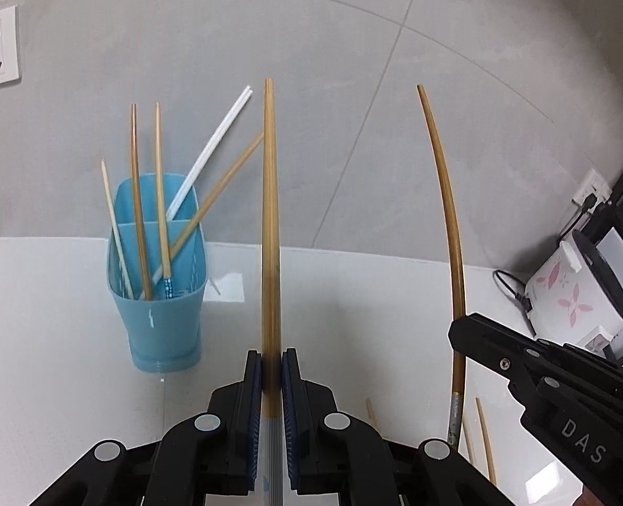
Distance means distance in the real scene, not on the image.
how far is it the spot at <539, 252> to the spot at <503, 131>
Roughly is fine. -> around 413 mm
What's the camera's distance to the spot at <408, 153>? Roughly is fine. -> around 390 mm
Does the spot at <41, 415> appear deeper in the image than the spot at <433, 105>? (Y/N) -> N
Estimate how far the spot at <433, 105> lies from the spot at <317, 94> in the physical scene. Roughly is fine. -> around 143 mm
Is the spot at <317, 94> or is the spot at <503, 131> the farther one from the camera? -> the spot at <503, 131>
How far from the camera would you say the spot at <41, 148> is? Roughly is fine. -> around 257 mm
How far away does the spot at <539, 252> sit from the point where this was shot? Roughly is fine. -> around 639 mm
